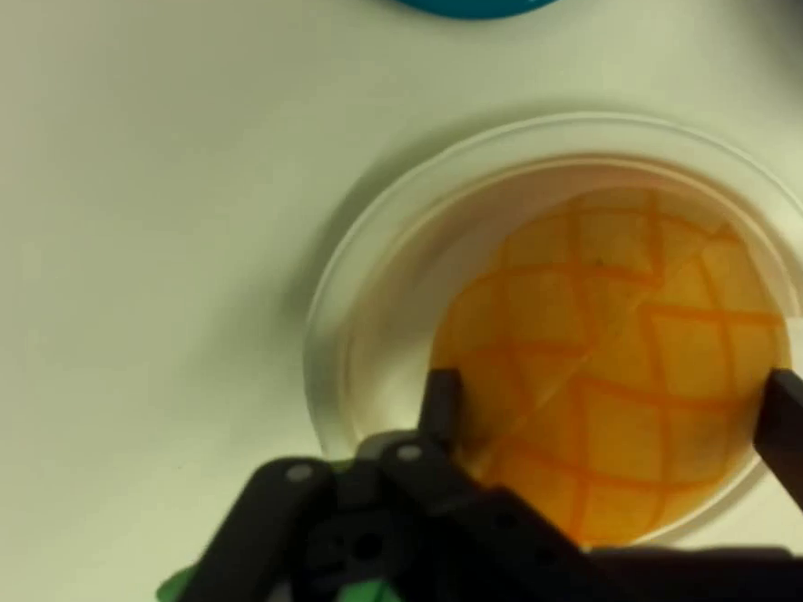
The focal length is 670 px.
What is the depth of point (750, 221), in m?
0.207
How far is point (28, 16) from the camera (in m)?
0.186
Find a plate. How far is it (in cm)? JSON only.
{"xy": [585, 134], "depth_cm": 19.0}
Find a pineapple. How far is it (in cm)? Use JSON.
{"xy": [621, 333], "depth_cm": 14.4}
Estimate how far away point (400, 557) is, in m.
0.118
